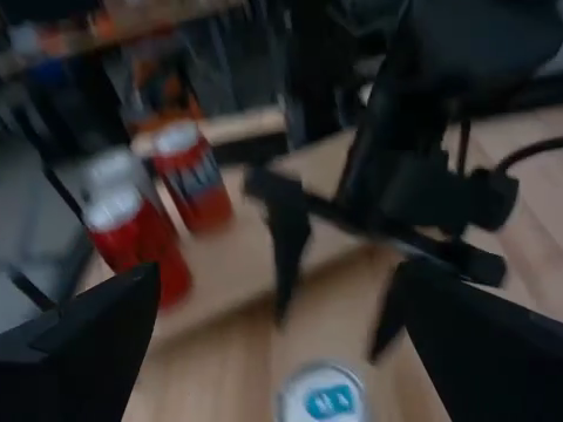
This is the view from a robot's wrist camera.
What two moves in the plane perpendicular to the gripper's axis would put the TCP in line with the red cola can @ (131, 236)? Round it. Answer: left: 0.11 m, down: 0.07 m
